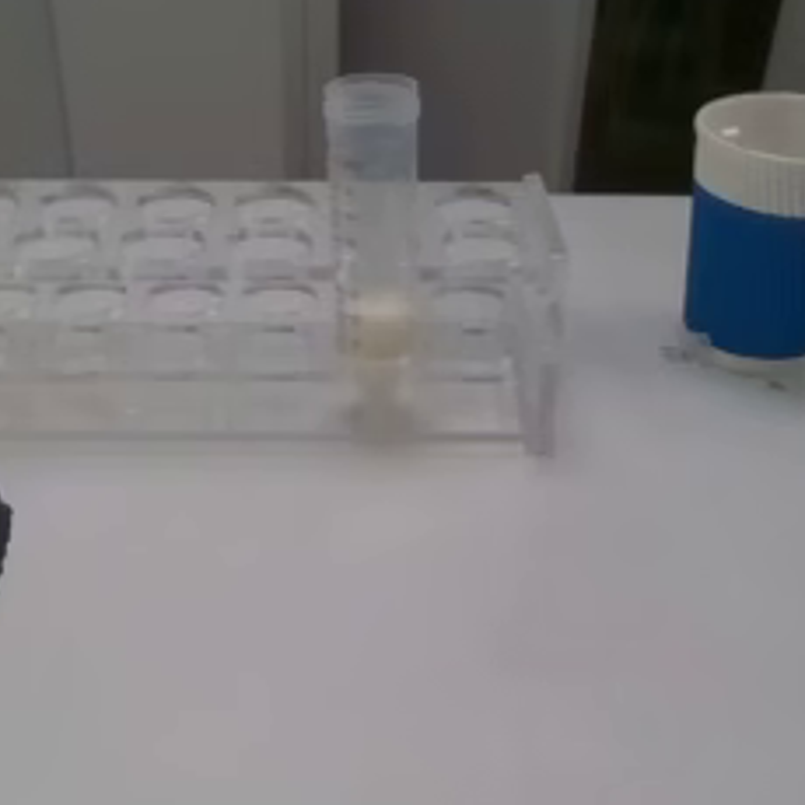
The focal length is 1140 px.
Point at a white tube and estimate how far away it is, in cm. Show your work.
Pixel: (376, 250)
Edges: (371, 75), (371, 439)
Span in pixels = 439 - 75 = 364 px
Actual span ≈ 12.3 cm
Distance from the camera = focal length × actual span / span in pixels = 1140 × 12.3 / 364 = 38.5 cm
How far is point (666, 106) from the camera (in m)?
2.759
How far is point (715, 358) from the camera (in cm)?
46.4
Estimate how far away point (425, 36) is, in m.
1.205
